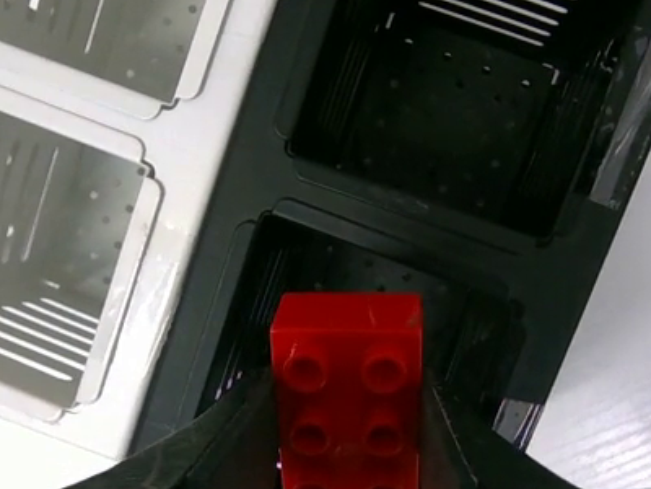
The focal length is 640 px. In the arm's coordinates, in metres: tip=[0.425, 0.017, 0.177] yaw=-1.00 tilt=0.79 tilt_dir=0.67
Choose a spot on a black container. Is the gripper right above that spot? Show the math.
Black container: at (383, 217)
Where the gripper would land: (347, 385)
Error right in the picture: about 0.006 m
Error up in the picture: about 0.040 m
Picture right, in the arm's axes = (cos(yaw), sin(yaw)) = (cos(-1.00), sin(-1.00)) = (0.540, -0.841)
Picture up, in the arm's axes = (-sin(yaw), cos(yaw)) = (0.841, 0.540)
Move = error right * picture right + error up * picture up = 0.006 * (0.540, -0.841) + 0.040 * (0.841, 0.540) = (0.037, 0.017) m
Target = tip + move = (0.425, 0.017) + (0.037, 0.017) = (0.462, 0.034) m
Length of the move = sqrt(0.037^2 + 0.017^2) = 0.041 m
Lined up (within 0.02 m)? 0.041 >= 0.02, so no
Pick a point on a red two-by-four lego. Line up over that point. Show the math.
Red two-by-four lego: at (349, 422)
Where the gripper would land: (347, 385)
Error right in the picture: about 0.002 m
Error up in the picture: about -0.007 m
Picture right, in the arm's axes = (cos(yaw), sin(yaw)) = (cos(-1.00), sin(-1.00)) = (0.540, -0.841)
Picture up, in the arm's axes = (-sin(yaw), cos(yaw)) = (0.841, 0.540)
Move = error right * picture right + error up * picture up = 0.002 * (0.540, -0.841) + (-0.007) * (0.841, 0.540) = (-0.005, -0.005) m
Target = tip + move = (0.425, 0.017) + (-0.005, -0.005) = (0.420, 0.012) m
Length of the move = sqrt((-0.005)^2 + (-0.005)^2) = 0.007 m
Lined up before moving (within 0.02 m)? 0.007 < 0.02, so yes
